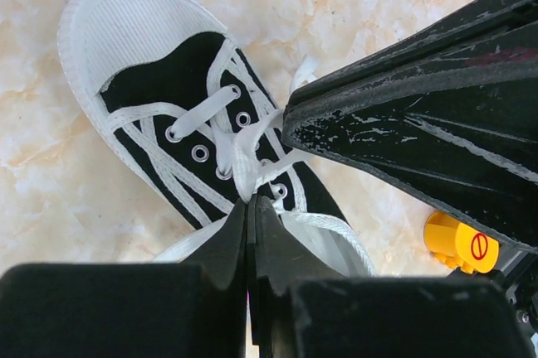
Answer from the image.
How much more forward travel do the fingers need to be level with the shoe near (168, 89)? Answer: 6.2 centimeters from the fingertips.
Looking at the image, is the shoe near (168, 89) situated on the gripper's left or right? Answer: That's left.
